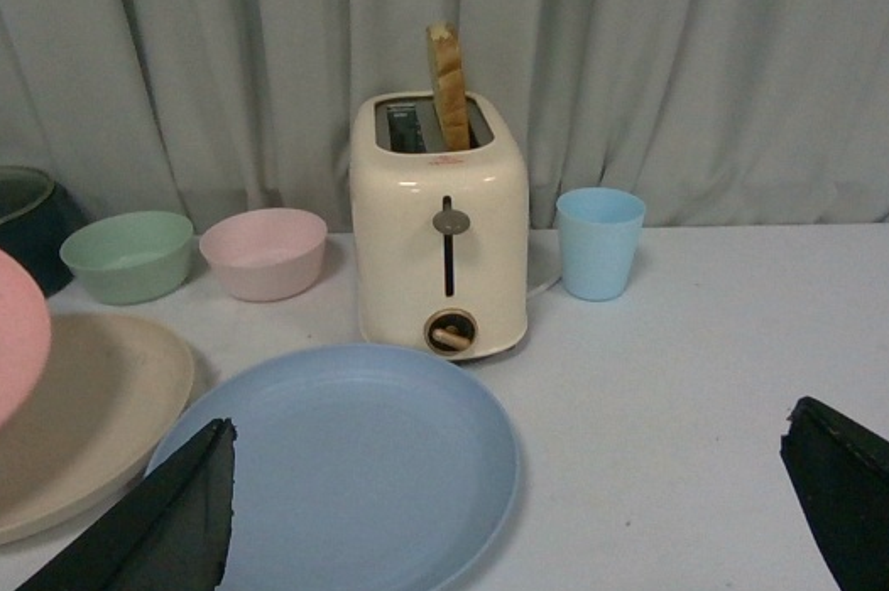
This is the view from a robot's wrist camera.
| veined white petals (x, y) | Veined white petals not visible. |
